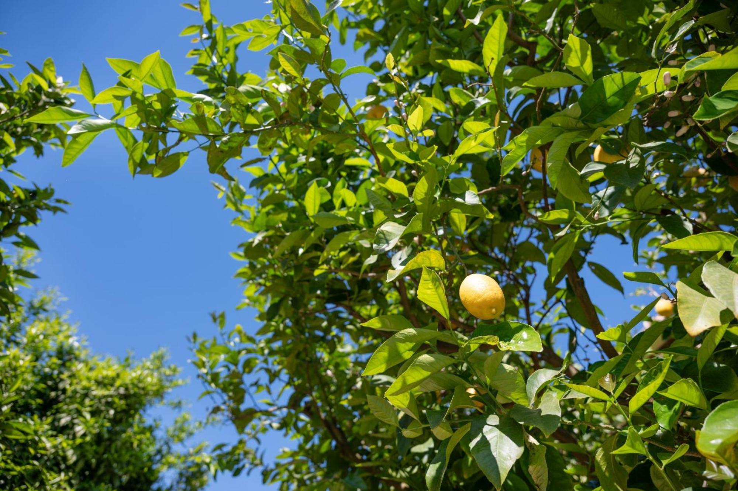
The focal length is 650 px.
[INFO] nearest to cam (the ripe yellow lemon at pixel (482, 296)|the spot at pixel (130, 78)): ripe yellow lemon at pixel (482, 296)
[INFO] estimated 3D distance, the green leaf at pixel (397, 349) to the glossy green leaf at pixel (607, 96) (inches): 15.0
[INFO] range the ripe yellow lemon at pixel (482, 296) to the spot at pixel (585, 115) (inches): 10.2
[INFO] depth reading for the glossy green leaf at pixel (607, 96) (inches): 29.8
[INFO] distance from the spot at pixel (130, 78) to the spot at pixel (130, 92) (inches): 0.8
